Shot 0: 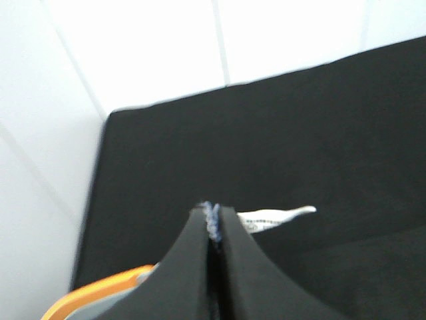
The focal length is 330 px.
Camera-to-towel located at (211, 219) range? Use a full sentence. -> The distance between the lens and the towel located at (211, 219) is 11 cm.
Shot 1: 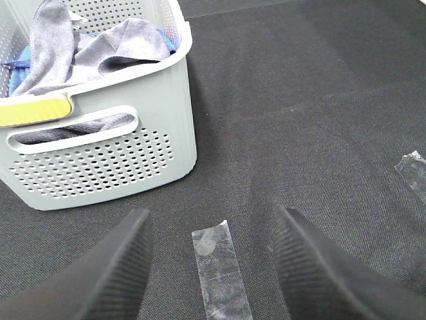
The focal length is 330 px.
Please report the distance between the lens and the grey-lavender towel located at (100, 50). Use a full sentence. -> The grey-lavender towel located at (100, 50) appears at a camera distance of 49 cm.
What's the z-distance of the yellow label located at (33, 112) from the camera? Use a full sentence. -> The camera sees the yellow label located at (33, 112) at a depth of 28 cm.
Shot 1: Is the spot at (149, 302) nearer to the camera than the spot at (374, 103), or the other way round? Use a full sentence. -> Of the two, the spot at (374, 103) and the spot at (149, 302), the one nearest the camera is the spot at (149, 302).
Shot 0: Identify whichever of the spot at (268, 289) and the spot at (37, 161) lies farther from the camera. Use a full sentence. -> When the spot at (268, 289) and the spot at (37, 161) are compared by camera distance, the farther is the spot at (37, 161).
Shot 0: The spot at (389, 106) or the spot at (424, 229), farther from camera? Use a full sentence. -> Between the spot at (389, 106) and the spot at (424, 229), the object deeper in the scene is the spot at (389, 106).
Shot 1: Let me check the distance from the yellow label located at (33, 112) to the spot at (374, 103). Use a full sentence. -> Going straight from the yellow label located at (33, 112) to the spot at (374, 103) covers 46 cm.
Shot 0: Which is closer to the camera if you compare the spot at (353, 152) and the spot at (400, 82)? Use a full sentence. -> Of the spot at (353, 152) and the spot at (400, 82), the shallower in depth is the spot at (353, 152).
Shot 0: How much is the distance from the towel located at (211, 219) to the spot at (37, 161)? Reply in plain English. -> Straight-line distance, the towel located at (211, 219) to the spot at (37, 161): 60 cm.
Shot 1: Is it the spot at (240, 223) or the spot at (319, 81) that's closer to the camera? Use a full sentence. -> Comparing the spot at (240, 223) with the spot at (319, 81), the nearer to the camera is the spot at (240, 223).
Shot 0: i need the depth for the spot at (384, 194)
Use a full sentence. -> Seen from the camera, the spot at (384, 194) lies at a depth of 63 cm.
